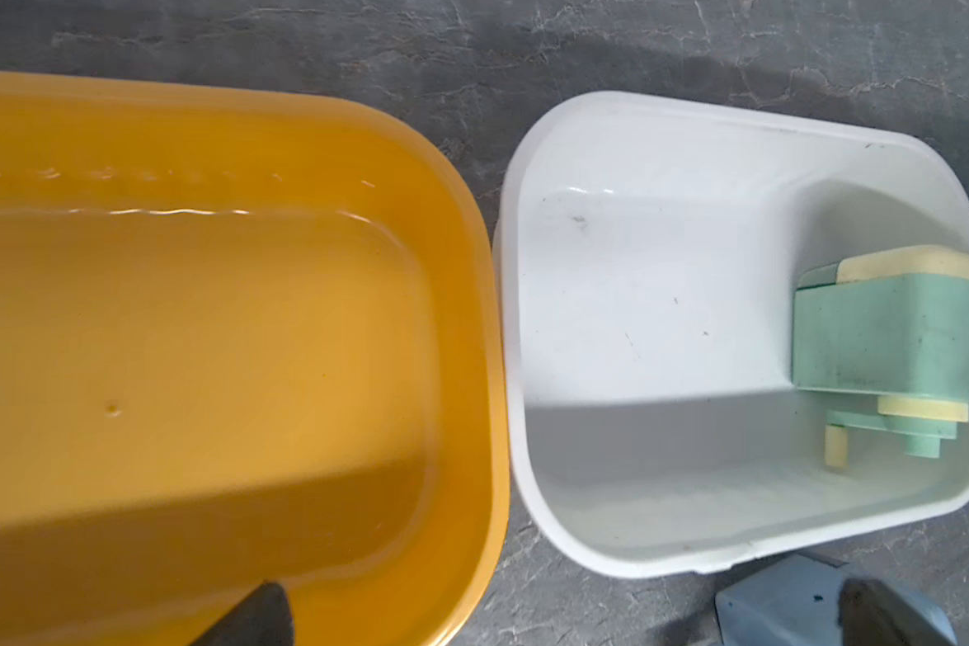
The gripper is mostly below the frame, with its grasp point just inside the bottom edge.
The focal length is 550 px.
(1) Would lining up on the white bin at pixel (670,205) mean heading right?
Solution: Yes
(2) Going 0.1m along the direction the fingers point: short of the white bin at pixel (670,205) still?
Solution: Yes
